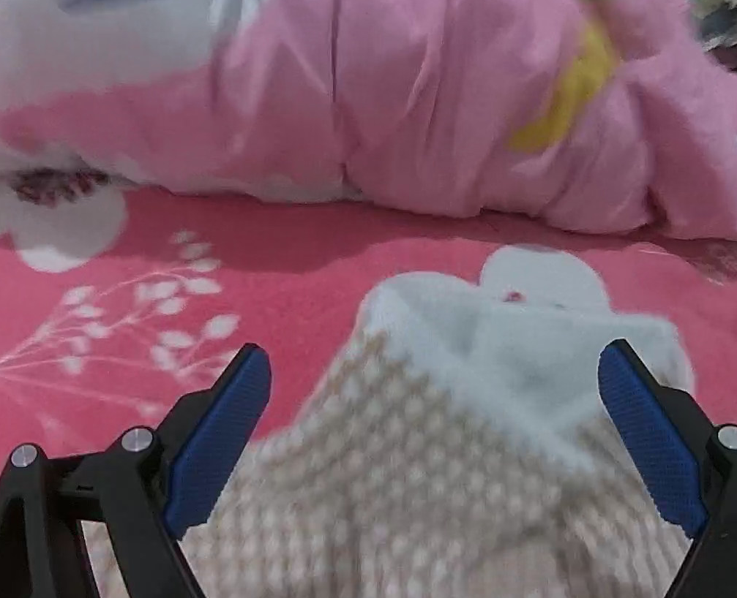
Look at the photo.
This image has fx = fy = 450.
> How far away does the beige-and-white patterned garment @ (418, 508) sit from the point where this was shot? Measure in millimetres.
Approximately 184 mm
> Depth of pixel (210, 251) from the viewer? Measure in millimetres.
Approximately 291 mm
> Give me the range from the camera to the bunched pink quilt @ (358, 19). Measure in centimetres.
Approximately 20.6 cm
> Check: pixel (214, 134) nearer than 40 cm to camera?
Yep
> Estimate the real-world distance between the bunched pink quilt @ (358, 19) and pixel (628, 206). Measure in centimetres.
Approximately 24.9 cm
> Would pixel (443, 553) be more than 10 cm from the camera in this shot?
Yep
